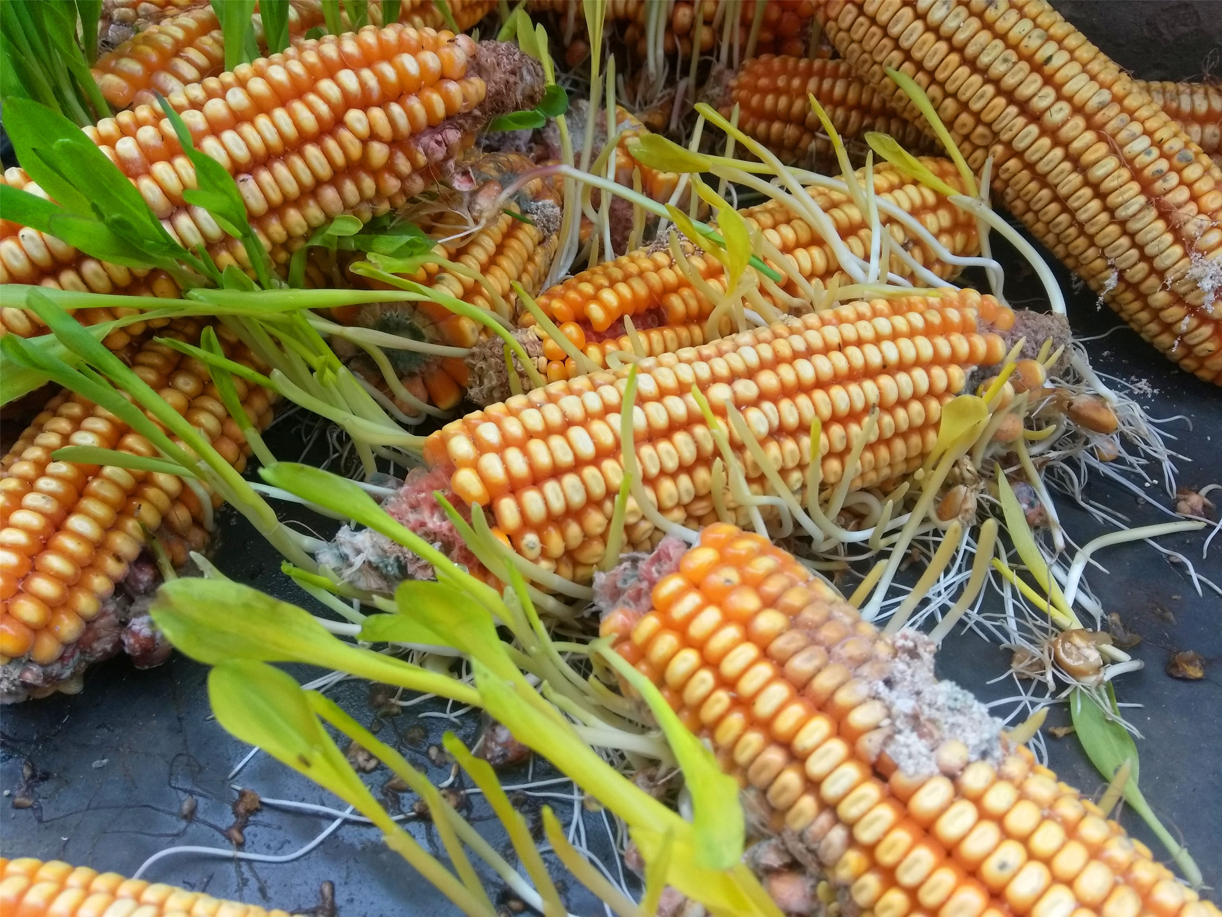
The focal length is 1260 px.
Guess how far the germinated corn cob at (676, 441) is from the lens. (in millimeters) 299
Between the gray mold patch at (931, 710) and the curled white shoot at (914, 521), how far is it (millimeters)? 81
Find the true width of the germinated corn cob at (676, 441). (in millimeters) 43
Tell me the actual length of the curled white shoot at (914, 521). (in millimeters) 56
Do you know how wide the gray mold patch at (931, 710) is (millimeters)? 20
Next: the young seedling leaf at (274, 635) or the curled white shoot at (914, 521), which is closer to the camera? young seedling leaf
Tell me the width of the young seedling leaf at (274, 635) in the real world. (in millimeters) 11
